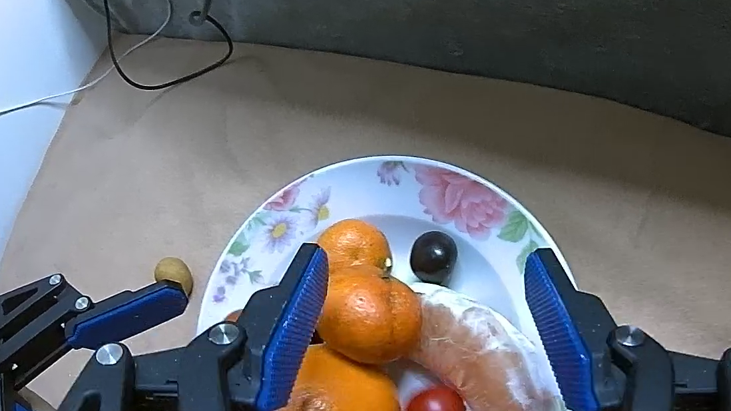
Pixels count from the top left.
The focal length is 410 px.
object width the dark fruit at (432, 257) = 0.019 metres.
